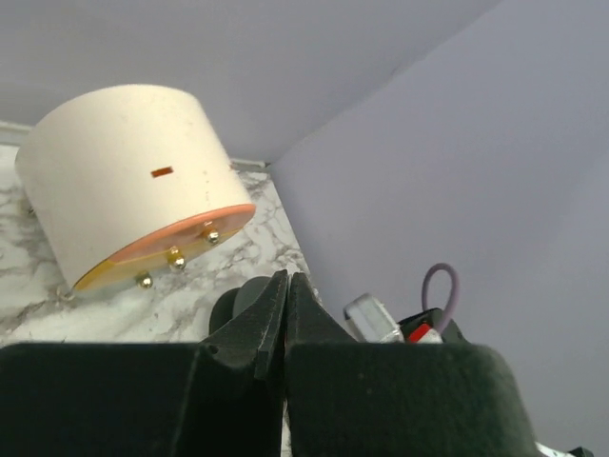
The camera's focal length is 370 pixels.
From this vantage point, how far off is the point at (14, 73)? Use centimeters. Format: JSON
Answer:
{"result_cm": 45.7}
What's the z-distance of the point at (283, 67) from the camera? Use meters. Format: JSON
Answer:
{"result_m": 0.657}
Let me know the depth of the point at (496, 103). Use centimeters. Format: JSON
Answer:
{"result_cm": 74.9}
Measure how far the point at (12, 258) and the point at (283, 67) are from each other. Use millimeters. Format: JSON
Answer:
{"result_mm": 500}
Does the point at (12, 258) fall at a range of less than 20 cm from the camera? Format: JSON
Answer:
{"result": false}
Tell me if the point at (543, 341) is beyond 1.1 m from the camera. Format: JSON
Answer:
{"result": false}
